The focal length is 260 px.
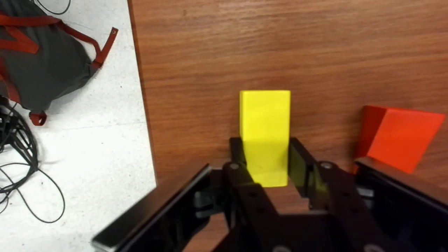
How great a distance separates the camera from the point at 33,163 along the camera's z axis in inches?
39.87

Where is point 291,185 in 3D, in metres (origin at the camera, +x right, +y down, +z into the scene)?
(0.046, 0.040, 0.174)

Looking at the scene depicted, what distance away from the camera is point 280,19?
157mm

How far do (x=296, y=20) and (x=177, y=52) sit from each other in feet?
0.251

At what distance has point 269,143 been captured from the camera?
6.31 inches

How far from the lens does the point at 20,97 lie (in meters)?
0.768

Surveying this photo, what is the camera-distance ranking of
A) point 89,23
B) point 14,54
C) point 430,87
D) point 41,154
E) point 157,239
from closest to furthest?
1. point 157,239
2. point 430,87
3. point 14,54
4. point 89,23
5. point 41,154

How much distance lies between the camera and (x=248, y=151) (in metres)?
0.161

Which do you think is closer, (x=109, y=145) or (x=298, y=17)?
(x=298, y=17)

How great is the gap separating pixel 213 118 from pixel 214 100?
0.012 meters

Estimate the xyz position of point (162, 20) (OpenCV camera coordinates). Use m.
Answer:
(-0.039, -0.068, 0.164)

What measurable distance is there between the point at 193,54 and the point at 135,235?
11.7cm

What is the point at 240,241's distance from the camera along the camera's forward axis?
0.083m

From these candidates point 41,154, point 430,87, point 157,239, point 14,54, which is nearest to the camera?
point 157,239

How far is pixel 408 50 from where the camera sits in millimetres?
152

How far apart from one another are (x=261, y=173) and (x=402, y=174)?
0.074 metres

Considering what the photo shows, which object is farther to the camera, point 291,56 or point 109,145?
point 109,145

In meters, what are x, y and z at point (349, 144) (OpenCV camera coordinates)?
(0.081, 0.011, 0.166)

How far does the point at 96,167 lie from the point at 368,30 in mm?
1044

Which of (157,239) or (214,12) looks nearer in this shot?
(157,239)

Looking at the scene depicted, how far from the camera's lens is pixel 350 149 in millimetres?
166

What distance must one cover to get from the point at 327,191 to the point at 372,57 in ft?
0.328

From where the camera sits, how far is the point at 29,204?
41.84 inches
